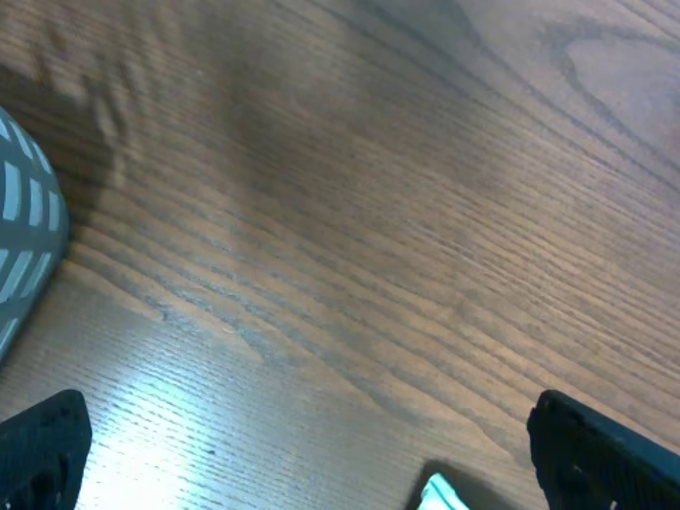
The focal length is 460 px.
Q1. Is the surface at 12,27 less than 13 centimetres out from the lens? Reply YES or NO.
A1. NO

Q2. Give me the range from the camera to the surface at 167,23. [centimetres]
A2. 25.1 centimetres

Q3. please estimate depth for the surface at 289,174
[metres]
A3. 0.260 metres

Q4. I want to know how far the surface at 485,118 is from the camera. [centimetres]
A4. 28.5 centimetres

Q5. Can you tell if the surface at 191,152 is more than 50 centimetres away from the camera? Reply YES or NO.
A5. NO

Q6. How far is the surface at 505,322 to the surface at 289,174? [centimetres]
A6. 15.4 centimetres

